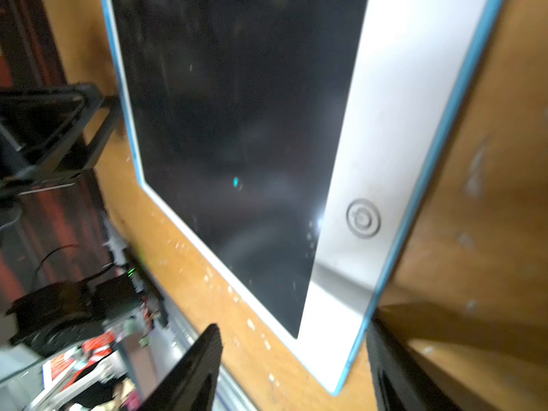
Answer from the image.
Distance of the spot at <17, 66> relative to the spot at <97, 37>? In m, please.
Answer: 0.409
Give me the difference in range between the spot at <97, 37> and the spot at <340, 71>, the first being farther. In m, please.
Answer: 0.169
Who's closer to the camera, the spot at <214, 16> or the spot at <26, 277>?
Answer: spot at <214, 16>
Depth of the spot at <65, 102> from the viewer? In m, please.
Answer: 0.204
